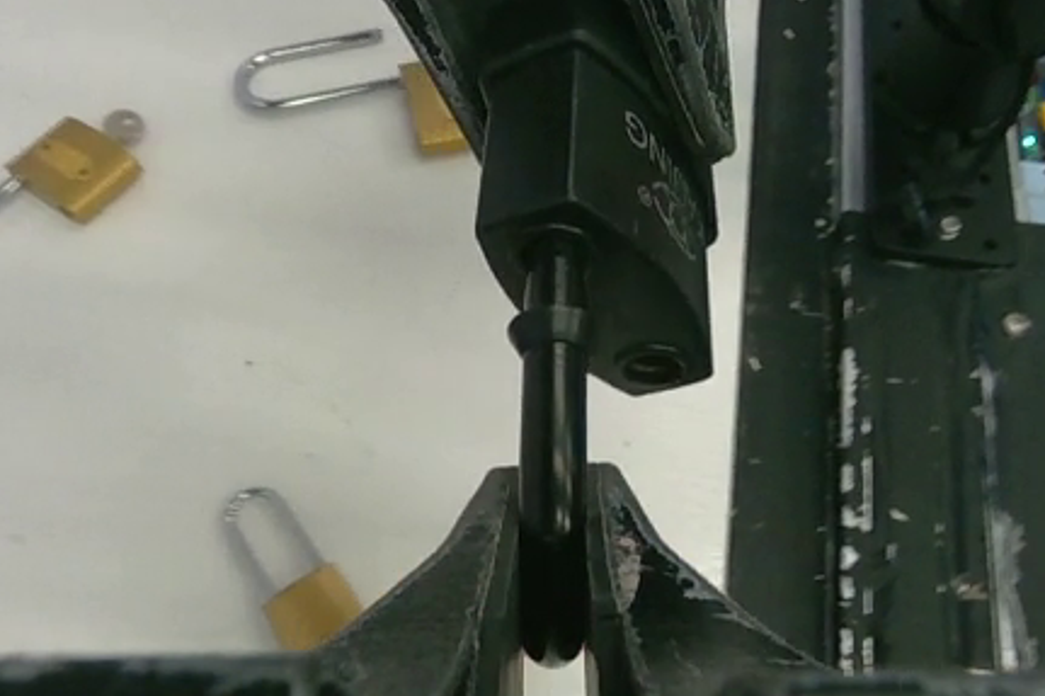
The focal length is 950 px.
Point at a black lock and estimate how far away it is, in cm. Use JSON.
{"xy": [583, 151], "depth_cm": 13.3}
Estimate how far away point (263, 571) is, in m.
0.36
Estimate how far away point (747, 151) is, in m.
0.47
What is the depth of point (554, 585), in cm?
11.9
